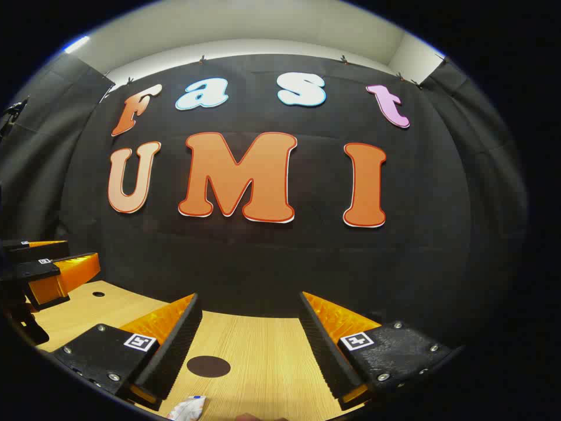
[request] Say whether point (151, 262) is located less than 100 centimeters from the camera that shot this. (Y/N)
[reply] Y
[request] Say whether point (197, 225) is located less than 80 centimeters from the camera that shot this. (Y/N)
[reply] Y
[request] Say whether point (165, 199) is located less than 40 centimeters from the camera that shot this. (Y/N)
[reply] N
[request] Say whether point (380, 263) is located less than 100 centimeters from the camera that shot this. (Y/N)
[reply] Y
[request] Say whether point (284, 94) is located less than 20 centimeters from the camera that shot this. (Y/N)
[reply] N
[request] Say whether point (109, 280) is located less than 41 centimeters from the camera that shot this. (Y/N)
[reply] N
